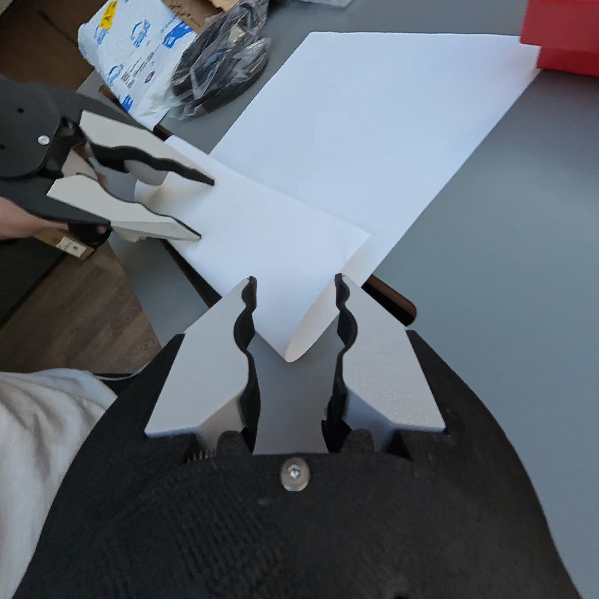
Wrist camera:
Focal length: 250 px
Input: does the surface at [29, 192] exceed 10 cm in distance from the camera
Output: yes
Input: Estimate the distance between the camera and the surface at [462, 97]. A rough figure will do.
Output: That's 21 cm.
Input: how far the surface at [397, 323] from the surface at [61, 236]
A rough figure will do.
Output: I get 269 cm.
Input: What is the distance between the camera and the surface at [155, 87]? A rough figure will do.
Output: Around 41 cm.
